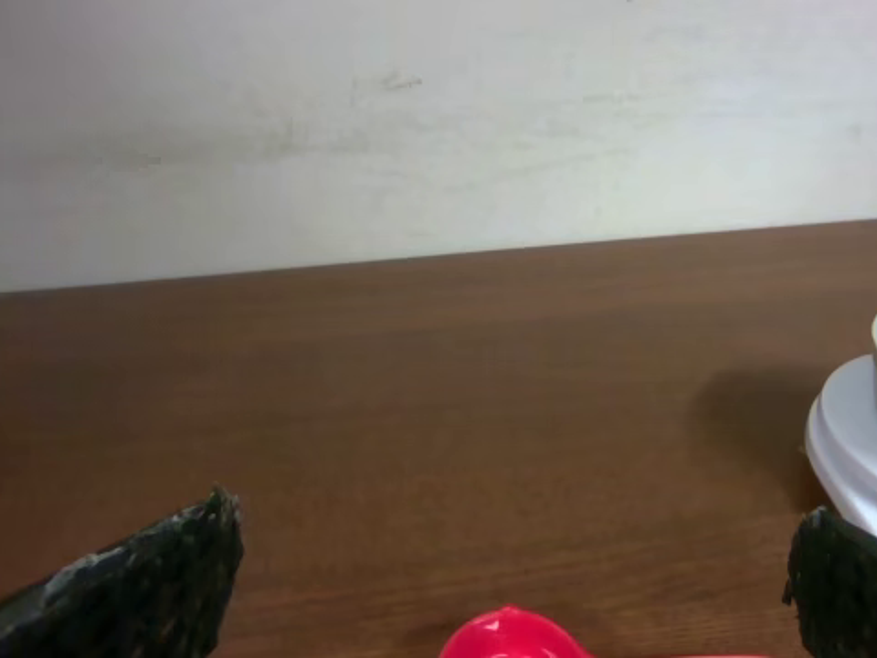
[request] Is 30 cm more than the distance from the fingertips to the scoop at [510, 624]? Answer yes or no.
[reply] yes
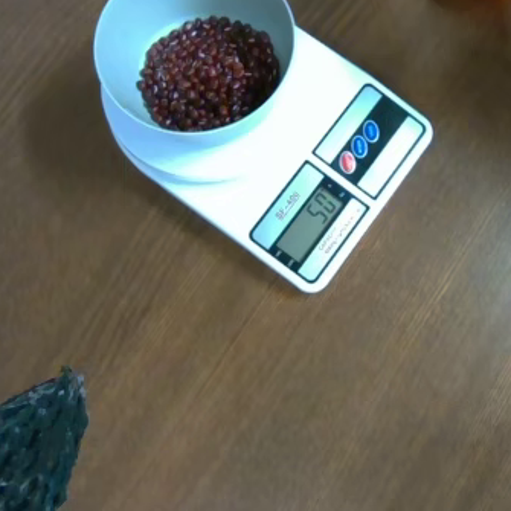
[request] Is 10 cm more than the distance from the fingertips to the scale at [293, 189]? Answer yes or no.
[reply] no
